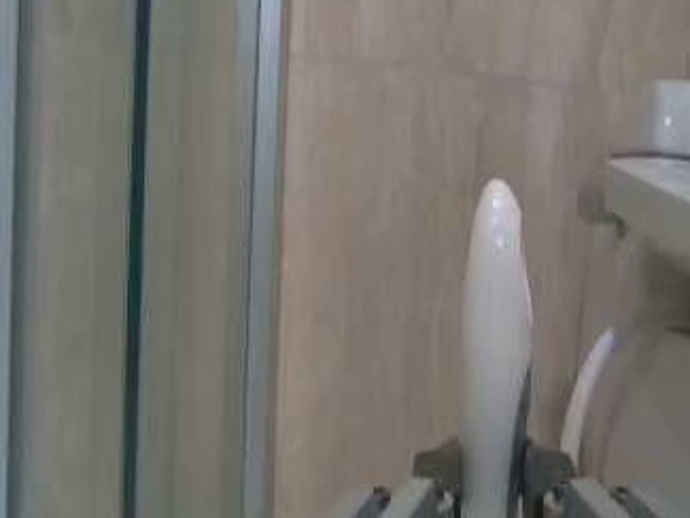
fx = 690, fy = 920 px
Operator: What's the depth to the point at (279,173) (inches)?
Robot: It's about 32.2 in away.
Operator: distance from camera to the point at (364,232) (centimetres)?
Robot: Somewhere near 81.8 cm.
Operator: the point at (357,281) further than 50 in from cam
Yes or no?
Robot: No
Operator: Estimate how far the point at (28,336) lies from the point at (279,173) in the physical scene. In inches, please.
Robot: About 18.2 in.
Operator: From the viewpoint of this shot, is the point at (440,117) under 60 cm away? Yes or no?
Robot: No
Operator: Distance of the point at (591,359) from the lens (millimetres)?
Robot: Looks like 559 mm.
